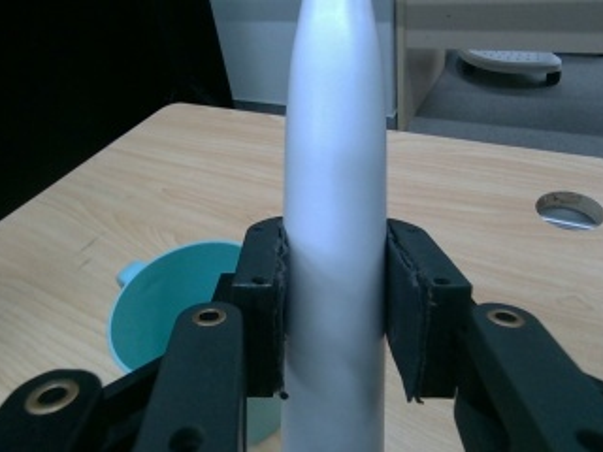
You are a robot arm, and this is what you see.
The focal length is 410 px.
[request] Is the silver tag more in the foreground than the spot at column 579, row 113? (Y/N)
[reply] Not in the image.
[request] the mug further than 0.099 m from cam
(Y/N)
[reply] Y.
